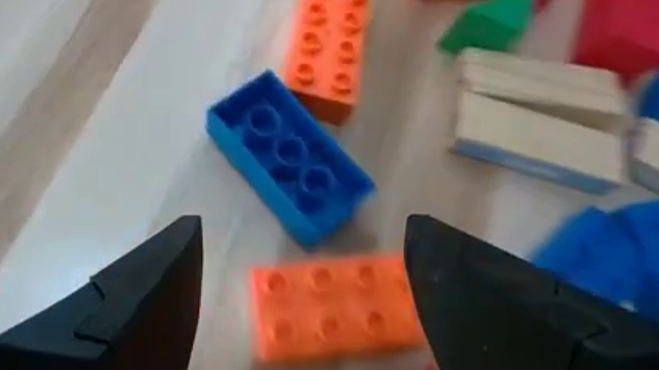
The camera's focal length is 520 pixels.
### Compute the up-down displacement of the smooth red block at 624,35 from the gripper's pointing axis in the gripper frame.
up 2.5 centimetres

### Fingertips: closer than 4 centimetres to the blue block at 311,185? True or false?
false

### Tool tip moves 7.3 centimetres along its heading. Still short of the smooth red block at 624,35 afterwards? True or false?
true

### For the smooth red block at 624,35, what's the left/right correction for the gripper?
right 15.8 centimetres

